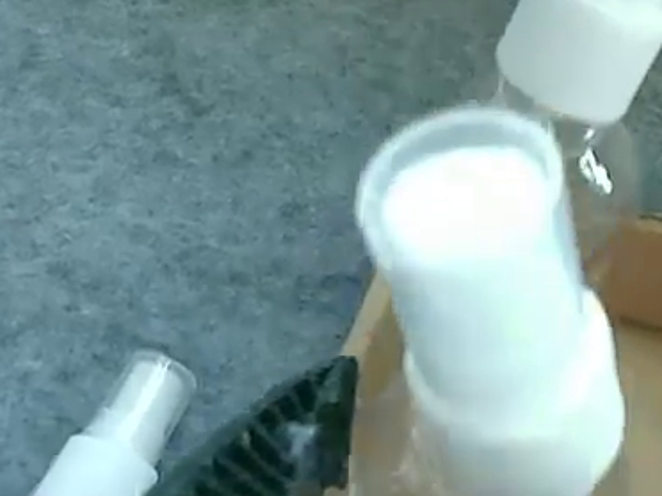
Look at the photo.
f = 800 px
**Question:** For this image, determine the depth of pixel <209, 72>.
a) 0.279 metres
b) 0.434 metres
**Answer:** a)

**Question:** How far into the scene is pixel <79, 237>, counting from the camera?
a) 0.149 metres
b) 0.091 metres
c) 0.242 metres
d) 0.396 metres
**Answer:** c)

**Question:** Let me know the depth of pixel <621, 64>.
a) 0.113 metres
b) 0.221 metres
**Answer:** a)

**Question:** how far away is pixel <661, 143> from the camera in this shot
a) 0.430 metres
b) 0.258 metres
**Answer:** b)

**Question:** Say how much deeper pixel <100, 406> sits than pixel <497, 406>.
a) 0.136 metres
b) 0.087 metres
**Answer:** a)

**Question:** Check whether the distance from the camera to pixel <415, 121> is below 0.4 metres.
a) Yes
b) No
**Answer:** a)

